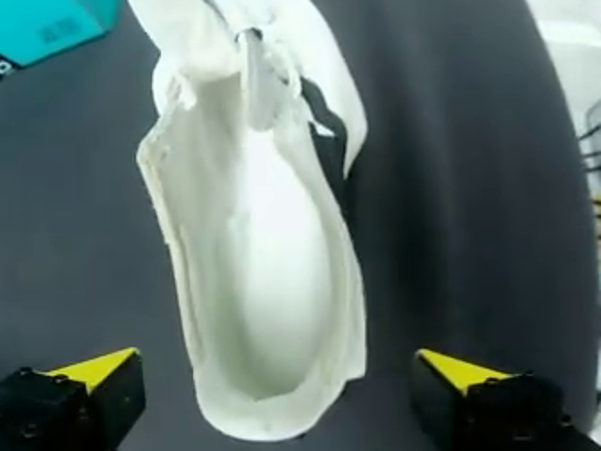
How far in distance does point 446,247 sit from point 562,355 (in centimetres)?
12.0

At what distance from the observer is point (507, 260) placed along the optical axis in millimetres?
222

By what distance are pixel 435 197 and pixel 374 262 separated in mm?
58

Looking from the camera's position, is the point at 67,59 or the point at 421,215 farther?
the point at 67,59

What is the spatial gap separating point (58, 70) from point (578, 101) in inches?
55.12

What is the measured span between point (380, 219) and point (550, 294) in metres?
0.132

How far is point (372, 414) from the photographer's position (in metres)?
0.218

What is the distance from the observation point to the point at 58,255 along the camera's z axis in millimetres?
265

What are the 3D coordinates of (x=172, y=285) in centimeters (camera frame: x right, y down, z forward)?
(-8.8, 4.2, 24.8)

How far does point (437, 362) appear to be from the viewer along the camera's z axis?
0.096 metres

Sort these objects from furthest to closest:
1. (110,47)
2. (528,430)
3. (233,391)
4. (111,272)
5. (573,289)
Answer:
(110,47) → (111,272) → (573,289) → (233,391) → (528,430)

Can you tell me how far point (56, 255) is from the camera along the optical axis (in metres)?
0.266

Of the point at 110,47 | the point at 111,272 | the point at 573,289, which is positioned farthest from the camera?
the point at 110,47

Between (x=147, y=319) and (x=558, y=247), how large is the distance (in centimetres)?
29.3

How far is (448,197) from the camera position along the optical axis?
0.767 ft

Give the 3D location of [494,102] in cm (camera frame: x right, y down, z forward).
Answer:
(14.3, -8.8, 24.0)

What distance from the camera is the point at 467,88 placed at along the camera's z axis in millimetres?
244

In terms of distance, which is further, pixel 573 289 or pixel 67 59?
pixel 67 59

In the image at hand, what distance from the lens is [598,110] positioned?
755 mm

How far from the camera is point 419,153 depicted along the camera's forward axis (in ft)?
0.790

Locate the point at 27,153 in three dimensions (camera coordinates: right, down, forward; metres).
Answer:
(-0.260, -0.068, 0.289)

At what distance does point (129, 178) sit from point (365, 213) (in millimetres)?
176
